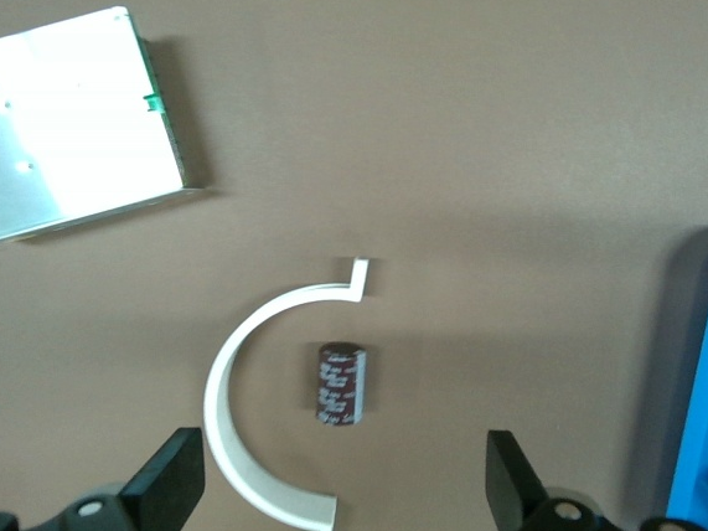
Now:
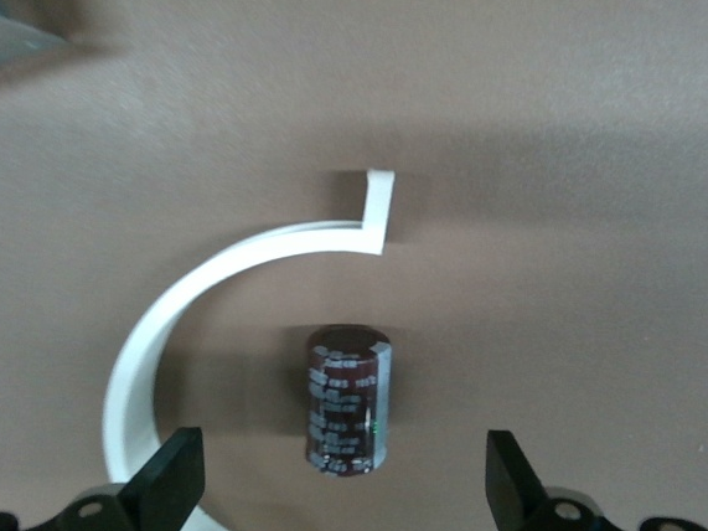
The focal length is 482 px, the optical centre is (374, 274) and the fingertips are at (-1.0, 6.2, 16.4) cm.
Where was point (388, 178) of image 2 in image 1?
[365, 262]
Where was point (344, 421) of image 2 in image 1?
[338, 392]
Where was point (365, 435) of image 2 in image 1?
[350, 400]
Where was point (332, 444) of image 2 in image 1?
[331, 406]
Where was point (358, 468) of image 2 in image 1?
[346, 420]
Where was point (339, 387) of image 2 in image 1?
[335, 373]
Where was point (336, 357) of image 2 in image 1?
[335, 356]
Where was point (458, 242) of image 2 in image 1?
[406, 296]
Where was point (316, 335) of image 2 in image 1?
[324, 346]
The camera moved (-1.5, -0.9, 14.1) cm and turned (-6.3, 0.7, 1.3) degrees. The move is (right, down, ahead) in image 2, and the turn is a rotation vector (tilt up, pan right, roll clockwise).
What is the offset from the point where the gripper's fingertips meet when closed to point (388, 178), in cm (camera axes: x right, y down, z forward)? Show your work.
Match in image 1: (365, 262)
Lens distortion: small
Corrected for the turn = (365, 262) rotated by (6.3, -0.7, -1.3) degrees = (358, 209)
Disparity in y = 209 - 178 = 31 px
Pixels from centre = 209 - 274 = -65 px
Depth = (focal length * move down - pixels from centre * move ahead) / disparity = (482 * (-0.9) - (-65) * 14.1) / 31 = (-433.8 - (-916.5)) / 31 = 482.7 / 31 = 15.6 cm
Right of the camera = (x - centre x) * depth / focal length = (388 - 374) * 15.6 / 482 = 0.5 cm
Down from the camera = (y - centre y) * depth / focal length = (178 - 274) * 15.6 / 482 = -3.1 cm
Offset = (right, down, depth) - fingertips = (0.5, -3.1, 15.6) - (-1.0, 6.2, 16.4) = (1.5, -9.3, -0.8) cm
Between the fingers? no
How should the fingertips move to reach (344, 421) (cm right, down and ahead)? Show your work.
Match in image 1: (338, 392)
Lens distortion: small
Corrected for the turn = (338, 392) rotated by (6.3, -0.7, -1.3) degrees = (335, 338)
Disparity in y = 338 - 421 = -83 px
Pixels from centre = 338 - 274 = 64 px
Depth = (focal length * move down - pixels from centre * move ahead) / disparity = (482 * (-0.9) - 64 * 14.1) / (-83) = (-433.8 - 902.4) / (-83) = -1336.2 / (-83) = 16.1 cm
Right of the camera = (x - centre x) * depth / focal length = (344 - 374) * 16.1 / 482 = -1.0 cm
Down from the camera = (y - centre y) * depth / focal length = (421 - 274) * 16.1 / 482 = 4.9 cm
Offset = (right, down, depth) - fingertips = (-1.0, 4.9, 16.1) - (-1.0, 6.2, 16.4) = (0.0, -1.3, -0.3) cm
Between the fingers? maybe
